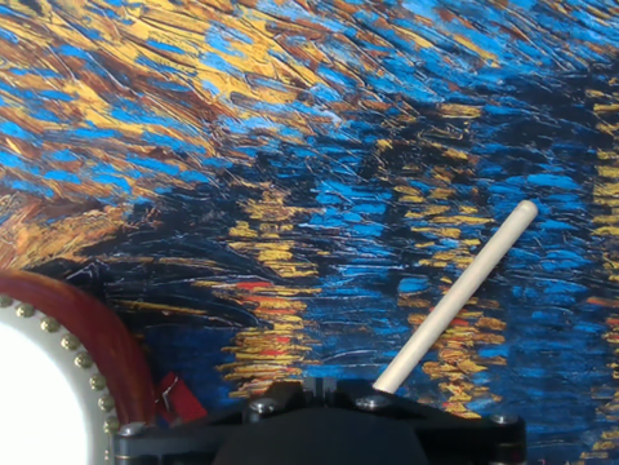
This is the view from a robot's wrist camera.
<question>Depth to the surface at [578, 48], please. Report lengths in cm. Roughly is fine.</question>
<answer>Along the camera's viewing axis, the surface at [578, 48] is 45 cm out.</answer>
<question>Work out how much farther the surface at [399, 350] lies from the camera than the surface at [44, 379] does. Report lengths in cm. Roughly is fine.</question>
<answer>The depth of the surface at [399, 350] exceeds that of the surface at [44, 379] by 13 cm.</answer>
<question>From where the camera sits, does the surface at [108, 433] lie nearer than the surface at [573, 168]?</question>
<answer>yes</answer>
